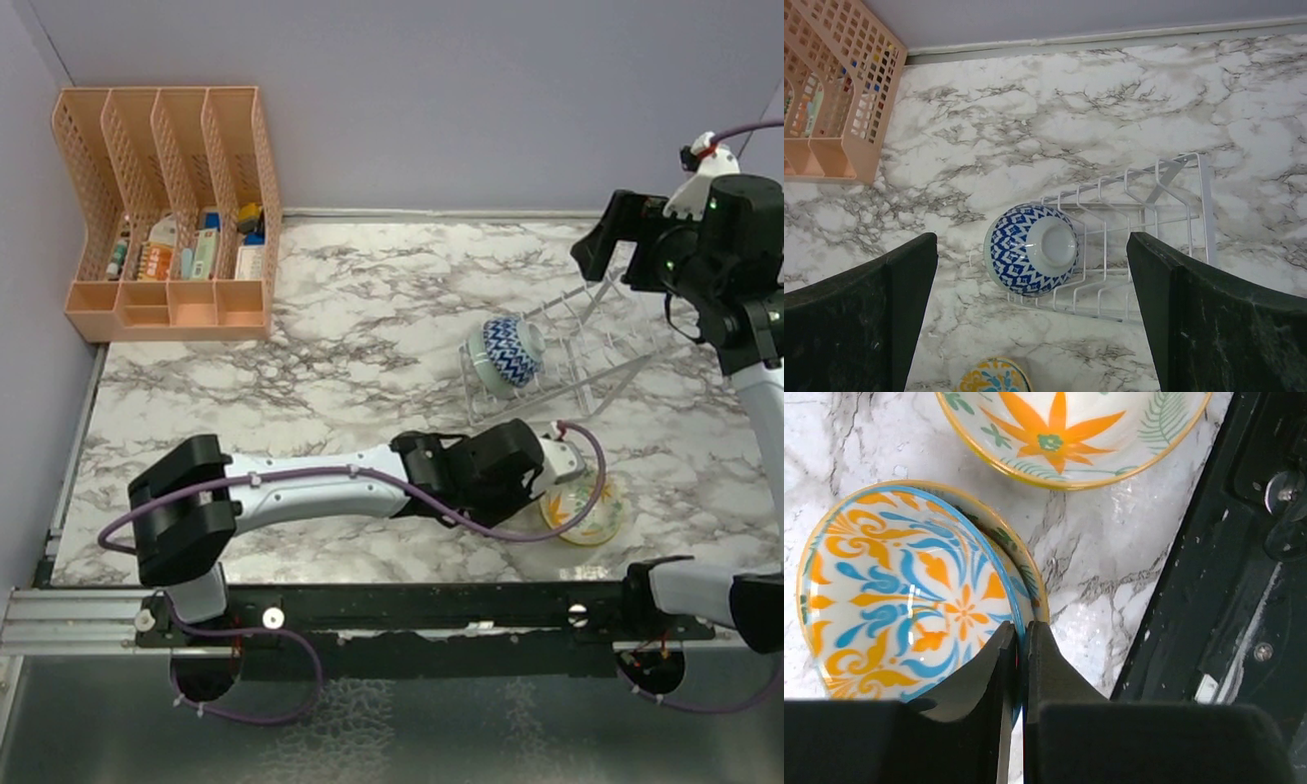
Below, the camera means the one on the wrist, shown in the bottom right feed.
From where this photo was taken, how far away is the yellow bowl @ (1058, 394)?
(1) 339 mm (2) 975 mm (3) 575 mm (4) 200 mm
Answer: (4) 200 mm
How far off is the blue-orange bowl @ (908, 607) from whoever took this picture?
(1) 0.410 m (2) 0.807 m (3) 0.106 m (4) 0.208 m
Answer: (4) 0.208 m
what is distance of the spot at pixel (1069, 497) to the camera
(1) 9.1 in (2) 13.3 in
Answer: (1) 9.1 in
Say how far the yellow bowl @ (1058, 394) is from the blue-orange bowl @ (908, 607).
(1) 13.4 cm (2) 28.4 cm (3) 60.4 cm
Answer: (1) 13.4 cm
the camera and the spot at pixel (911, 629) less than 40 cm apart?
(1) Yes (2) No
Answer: (1) Yes
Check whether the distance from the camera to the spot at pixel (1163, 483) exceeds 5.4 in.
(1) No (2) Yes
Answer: (2) Yes
